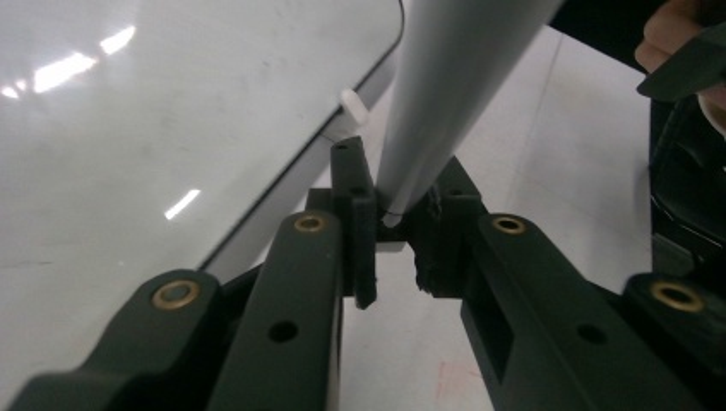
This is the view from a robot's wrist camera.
Which one's further back, the point at (553, 31) or the white pen located at (446, 95)?
The point at (553, 31)
Which one's further back, the point at (285, 208) or the point at (415, 153)?
The point at (285, 208)
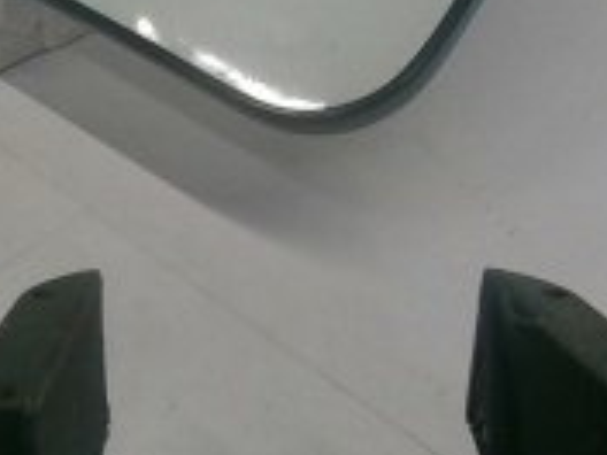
Which one's further back, the point at (598, 125) or the point at (212, 184)?
The point at (598, 125)
Which one's further back, the point at (315, 98) or the point at (522, 122)?
The point at (522, 122)
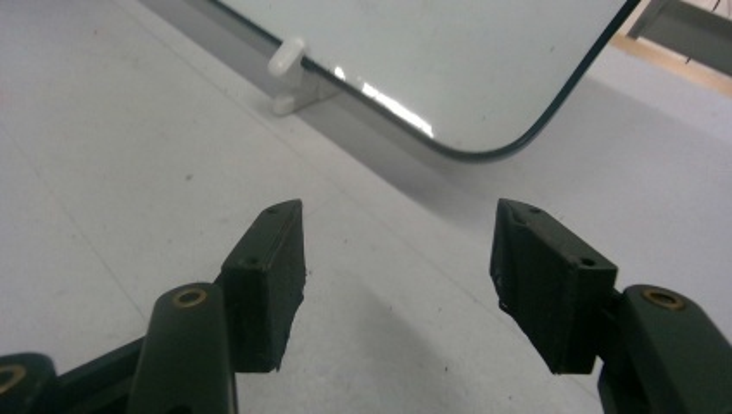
Which one's further back, the point at (681, 30) or the point at (453, 135)?
The point at (681, 30)
Which one's further back, the clip located at (287, 73) or the point at (296, 223)?
The clip located at (287, 73)
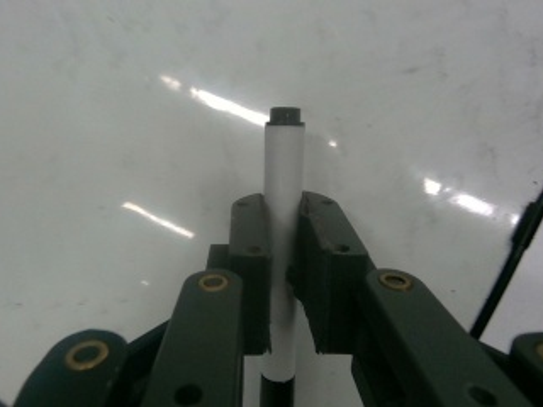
Which one's further back, the point at (330, 143) or the white marker located at (284, 161)?
The point at (330, 143)
Which one's further back, the point at (263, 304) or the point at (177, 105)?
The point at (177, 105)
